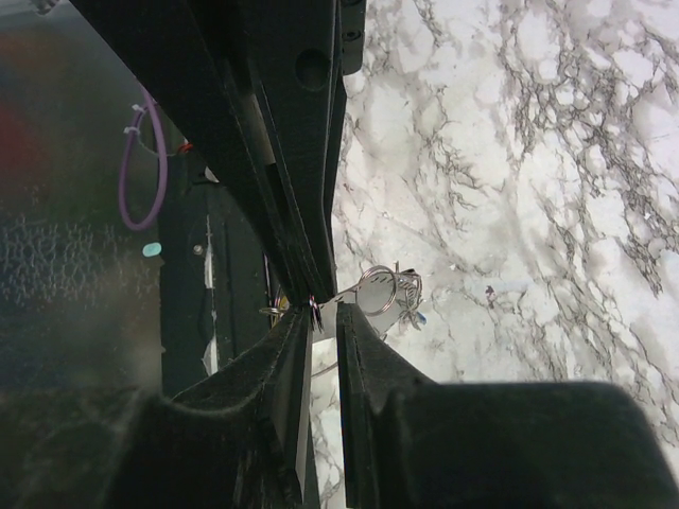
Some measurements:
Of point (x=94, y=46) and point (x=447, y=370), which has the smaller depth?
point (x=447, y=370)
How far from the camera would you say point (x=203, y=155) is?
approx. 104 mm
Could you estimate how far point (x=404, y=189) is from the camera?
approx. 489 mm
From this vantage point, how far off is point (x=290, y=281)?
approx. 135 mm
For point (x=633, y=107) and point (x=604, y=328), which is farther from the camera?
point (x=633, y=107)
